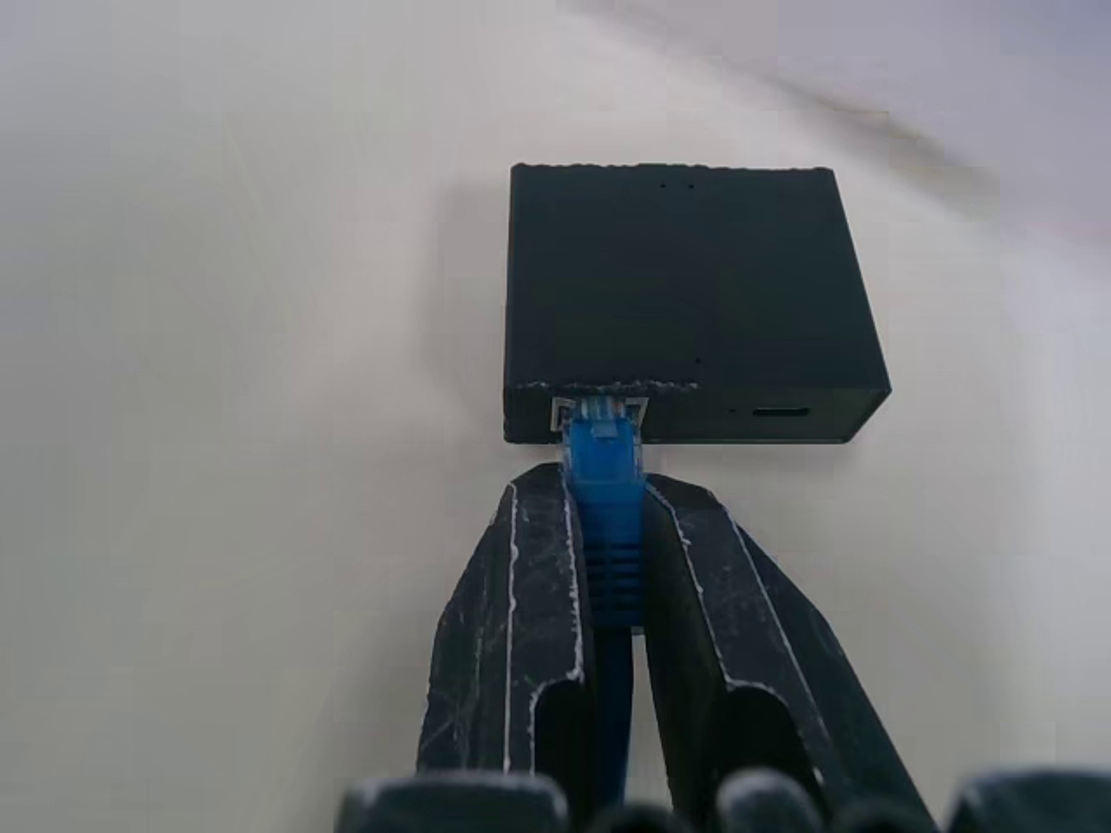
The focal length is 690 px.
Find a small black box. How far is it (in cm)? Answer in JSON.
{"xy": [700, 290], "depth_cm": 10.2}
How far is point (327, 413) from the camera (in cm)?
11.4
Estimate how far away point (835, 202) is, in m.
0.112
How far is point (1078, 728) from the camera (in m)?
0.104
